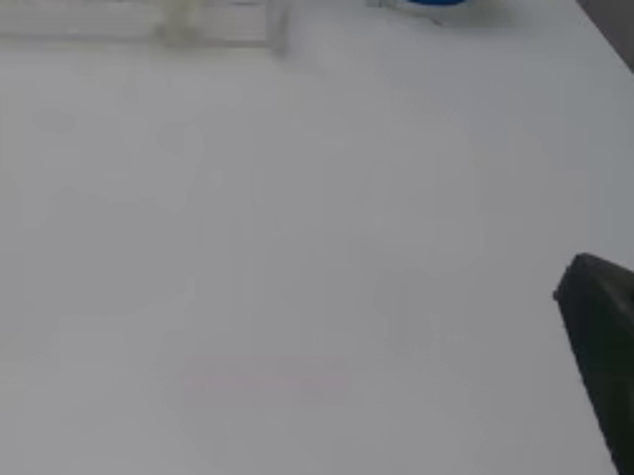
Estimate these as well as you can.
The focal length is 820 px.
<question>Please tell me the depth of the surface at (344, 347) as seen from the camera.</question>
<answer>Around 12.2 inches.</answer>
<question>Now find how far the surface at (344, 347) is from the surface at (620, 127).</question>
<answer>roughly 9.0 inches</answer>
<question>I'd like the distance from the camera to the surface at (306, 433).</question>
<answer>Around 10.9 inches.</answer>
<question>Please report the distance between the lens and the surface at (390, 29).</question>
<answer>The surface at (390, 29) sits about 20.3 inches away.</answer>
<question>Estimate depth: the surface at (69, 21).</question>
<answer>The camera is 18.5 inches from the surface at (69, 21).</answer>
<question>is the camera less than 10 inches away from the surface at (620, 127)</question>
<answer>No.</answer>
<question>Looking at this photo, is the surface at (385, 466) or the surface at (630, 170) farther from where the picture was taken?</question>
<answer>The surface at (630, 170).</answer>
